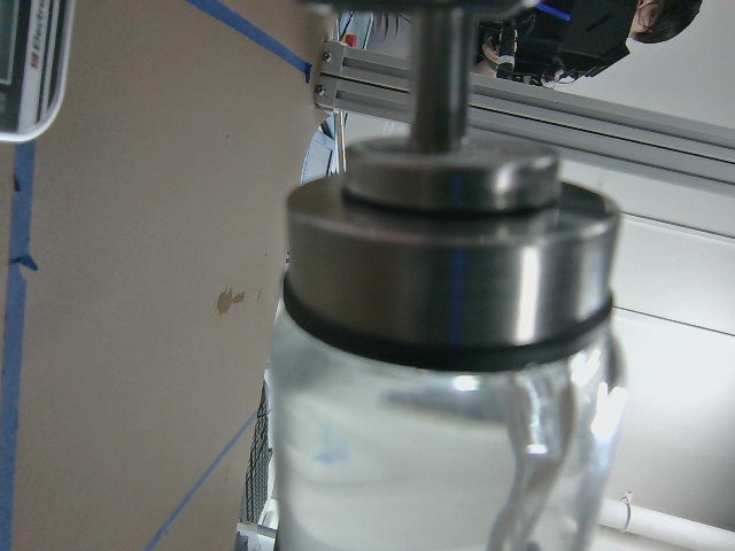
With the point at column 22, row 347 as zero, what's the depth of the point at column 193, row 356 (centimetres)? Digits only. 19.0
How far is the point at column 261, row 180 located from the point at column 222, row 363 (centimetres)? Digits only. 16.9
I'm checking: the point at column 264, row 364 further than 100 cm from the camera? no
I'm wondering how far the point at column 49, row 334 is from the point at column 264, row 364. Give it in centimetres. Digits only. 41.0
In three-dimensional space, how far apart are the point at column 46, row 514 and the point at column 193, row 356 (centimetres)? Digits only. 15.8
